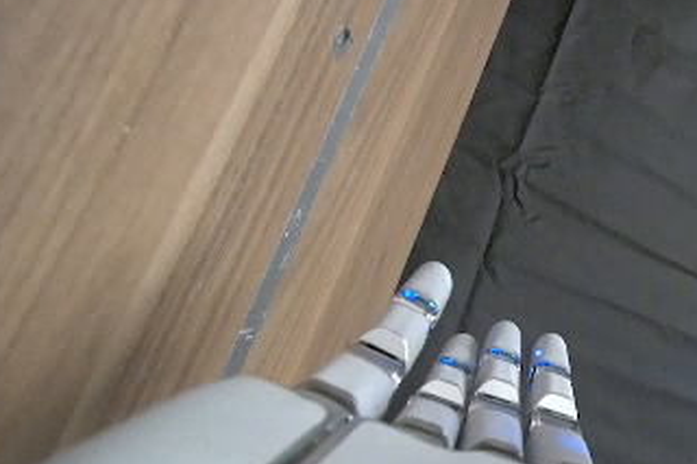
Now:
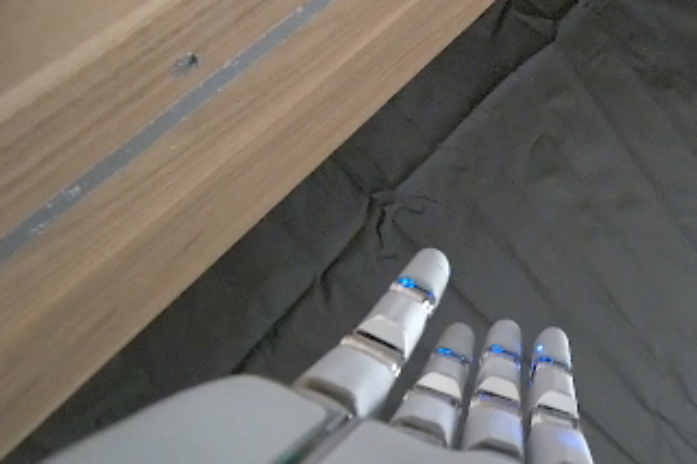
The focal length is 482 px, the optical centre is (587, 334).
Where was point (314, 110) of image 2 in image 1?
[439, 81]
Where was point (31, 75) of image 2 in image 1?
[240, 80]
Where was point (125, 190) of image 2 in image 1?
[330, 207]
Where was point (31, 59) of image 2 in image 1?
[236, 61]
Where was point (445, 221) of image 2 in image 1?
[571, 164]
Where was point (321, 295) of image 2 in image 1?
[489, 277]
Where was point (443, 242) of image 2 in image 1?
[573, 188]
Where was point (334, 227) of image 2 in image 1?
[479, 210]
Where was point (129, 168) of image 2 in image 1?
[328, 181]
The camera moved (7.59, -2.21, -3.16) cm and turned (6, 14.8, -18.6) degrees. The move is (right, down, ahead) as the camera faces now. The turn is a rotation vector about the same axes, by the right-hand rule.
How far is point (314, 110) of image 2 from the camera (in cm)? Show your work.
In image 1: (439, 81)
Lens distortion: small, but non-square pixels can throw off triangulation
Estimated depth ≈ 42.8 cm
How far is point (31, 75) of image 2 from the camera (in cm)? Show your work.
In image 1: (240, 80)
Lens distortion: small, but non-square pixels can throw off triangulation
Estimated depth ≈ 19.0 cm
